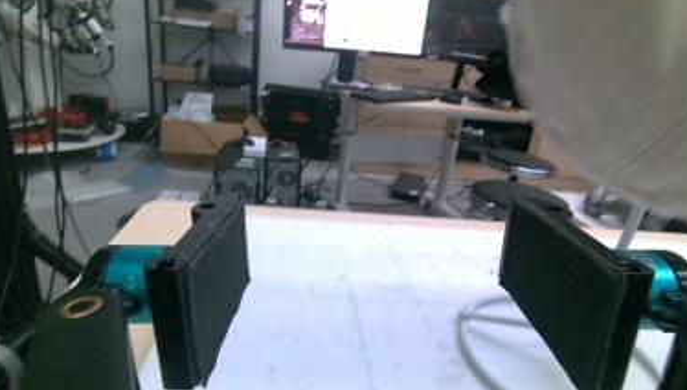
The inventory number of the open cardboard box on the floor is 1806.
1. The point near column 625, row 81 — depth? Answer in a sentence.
The point near column 625, row 81 appears at a camera distance of 0.13 metres.
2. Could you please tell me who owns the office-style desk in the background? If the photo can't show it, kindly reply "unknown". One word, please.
Unknown
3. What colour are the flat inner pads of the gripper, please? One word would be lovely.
Black
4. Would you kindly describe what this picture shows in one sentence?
Two black gripper pads face each other over a white-covered table, with a pale beige object hanging at the upper right and a cluttered room with shelves, boxes, computers and a desk behind.
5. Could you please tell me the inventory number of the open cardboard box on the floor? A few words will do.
It is 1806.
